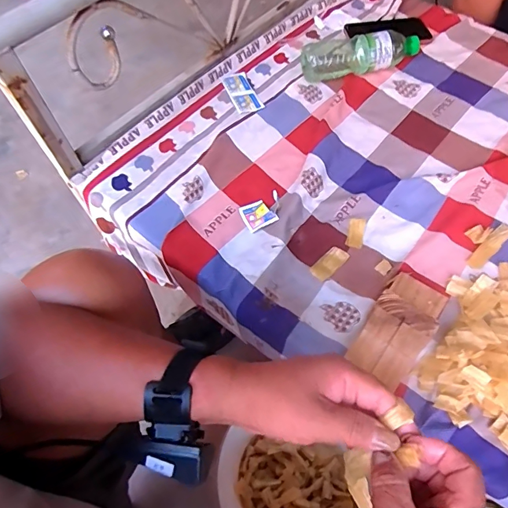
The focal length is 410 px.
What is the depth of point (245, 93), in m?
0.732
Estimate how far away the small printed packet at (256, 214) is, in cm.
60.4
